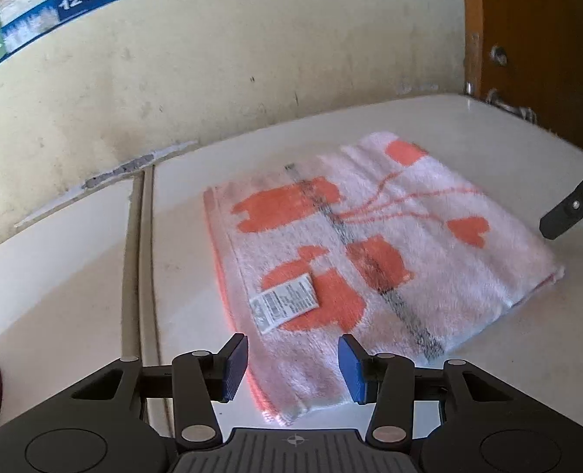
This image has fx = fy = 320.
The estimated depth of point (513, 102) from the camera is 22.1 inches.
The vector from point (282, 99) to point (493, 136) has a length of 13.5 inches.
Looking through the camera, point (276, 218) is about 11.7 inches away.
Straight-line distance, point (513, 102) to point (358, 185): 21.8 inches.
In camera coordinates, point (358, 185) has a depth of 12.5 inches.
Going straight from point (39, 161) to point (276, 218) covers 16.8 inches.
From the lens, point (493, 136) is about 15.3 inches away.
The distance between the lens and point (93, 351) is 8.4 inches.
